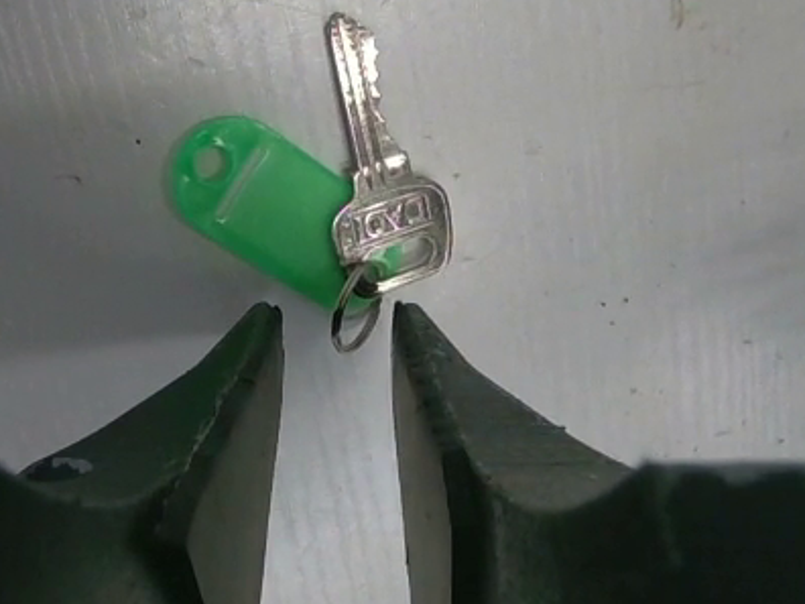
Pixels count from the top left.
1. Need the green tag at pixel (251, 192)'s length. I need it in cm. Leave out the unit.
3.3
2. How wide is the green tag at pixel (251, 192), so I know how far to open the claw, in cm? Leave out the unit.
2.2
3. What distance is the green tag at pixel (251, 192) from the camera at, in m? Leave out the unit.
0.142
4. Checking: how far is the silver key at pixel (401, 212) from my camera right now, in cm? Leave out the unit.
15.4
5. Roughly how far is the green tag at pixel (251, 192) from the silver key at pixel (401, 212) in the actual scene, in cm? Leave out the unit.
3.0
